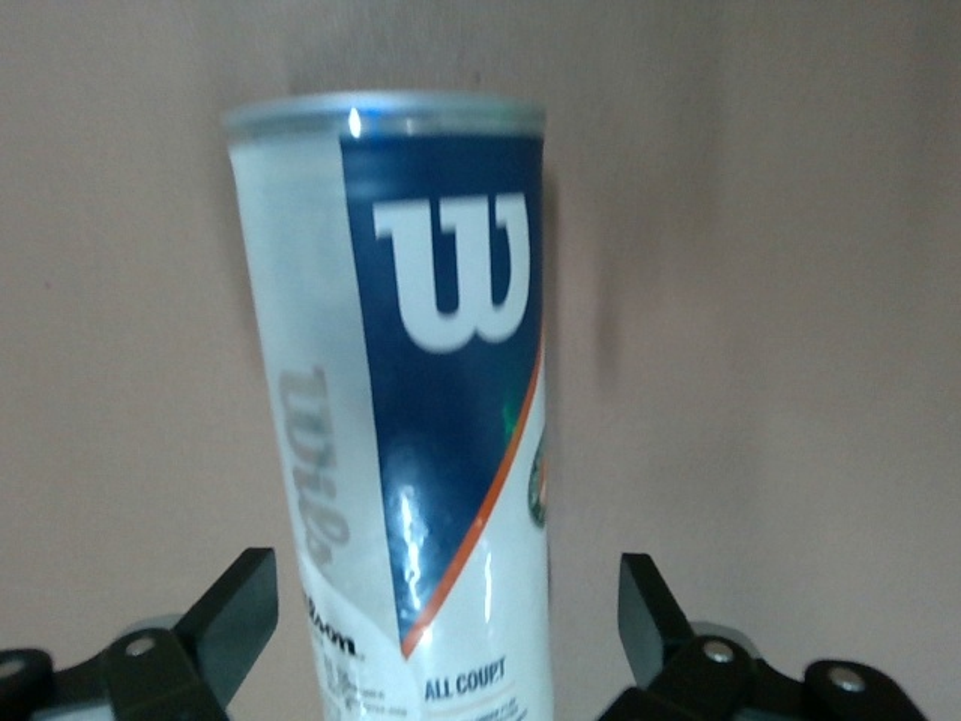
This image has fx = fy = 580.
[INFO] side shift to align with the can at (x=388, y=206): 0.009 m to the left
